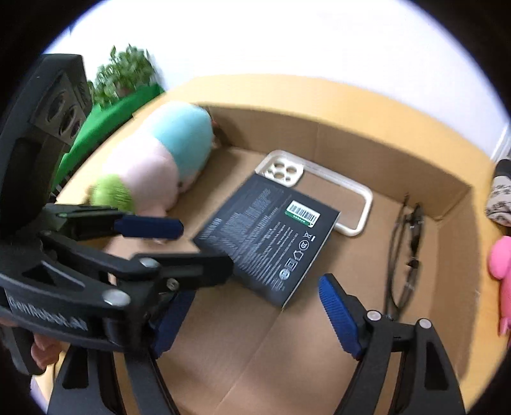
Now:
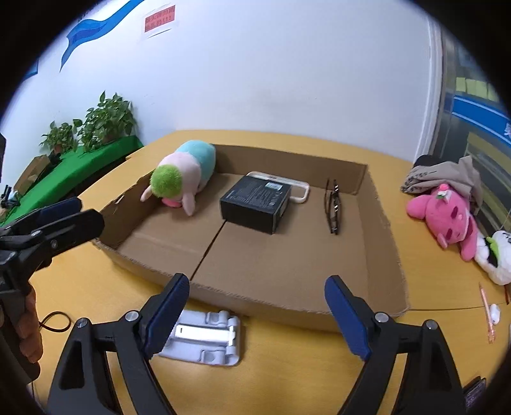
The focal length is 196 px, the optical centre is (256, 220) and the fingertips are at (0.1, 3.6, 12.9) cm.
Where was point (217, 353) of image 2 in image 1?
out of view
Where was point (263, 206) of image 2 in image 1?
[267, 278]
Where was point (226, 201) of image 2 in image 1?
[199, 249]
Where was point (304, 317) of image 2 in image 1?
out of view
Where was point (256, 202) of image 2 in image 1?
[254, 263]
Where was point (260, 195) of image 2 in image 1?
[268, 243]
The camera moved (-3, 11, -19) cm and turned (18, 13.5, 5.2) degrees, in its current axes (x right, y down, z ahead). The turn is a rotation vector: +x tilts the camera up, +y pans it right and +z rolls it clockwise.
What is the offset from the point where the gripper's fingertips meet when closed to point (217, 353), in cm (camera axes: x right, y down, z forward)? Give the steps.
In image 1: out of view, so can't triangulate
Estimated depth ≈ 17.1 cm
Right of the camera ≈ -4.2 cm
Down from the camera ≈ 14.2 cm
Offset = (right, down, depth) - fingertips = (-4.2, 14.2, 17.1) - (0.1, 3.6, 12.9) = (-4.3, 10.6, 4.2) cm
Between the fingers? no
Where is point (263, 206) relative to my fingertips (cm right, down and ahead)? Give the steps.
In image 1: (267, 278)
Lens distortion: small
Without the rotation = (267, 278) rotated by (-18, -13.5, -5.2) degrees = (227, 357)
Shift in y = 357 - 206 = 151 px
Pixels from centre = 357 - 220 = 137 px
Depth = (focal length · move down - pixels from centre · move ahead) / shift = (196 · 11 - 137 · (-19)) / 151 = (2156 - (-2603)) / 151 = 4759 / 151 = 31.5 cm
Right of the camera = (x - centre x) · depth / focal length = (263 - 256) · 31.5 / 196 = 1.1 cm
Down from the camera = (y - centre y) · depth / focal length = (206 - 220) · 31.5 / 196 = -2.2 cm
Offset = (right, down, depth) - fingertips = (1.1, -2.2, 31.5) - (0.1, 3.6, 12.9) = (1.0, -5.8, 18.6) cm
Between the fingers? no
